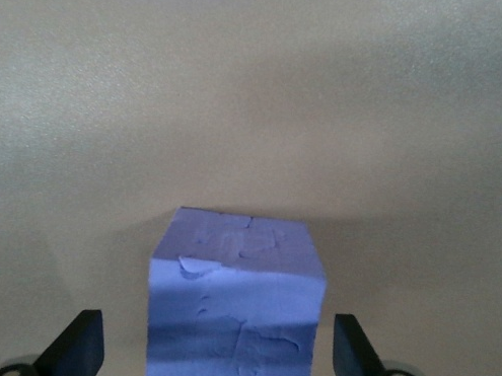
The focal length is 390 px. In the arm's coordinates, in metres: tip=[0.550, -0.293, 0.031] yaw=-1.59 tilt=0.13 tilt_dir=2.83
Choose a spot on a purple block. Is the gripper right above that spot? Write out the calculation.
Purple block: pixel (231, 327)
Spot straight below the gripper: (218, 333)
Offset right in the image ≈ 0.007 m
Offset up in the image ≈ 0.017 m
Image right, in the arm's axes = (cos(yaw), sin(yaw)) = (cos(-1.59), sin(-1.59)) = (-0.019, -1.000)
Image up, in the arm's axes = (-sin(yaw), cos(yaw)) = (1.000, -0.019)
Move = offset right × image right + offset up × image up = 0.007 × (-0.019, -1.000) + 0.017 × (1.000, -0.019) = (0.017, -0.007) m
Target = tip + move = (0.550, -0.293) + (0.017, -0.007) = (0.567, -0.300) m
Length of the move = √(0.017² + (-0.007)²) = 0.018 m
Lined up (within 0.02 m)? 0.018 < 0.02, so yes
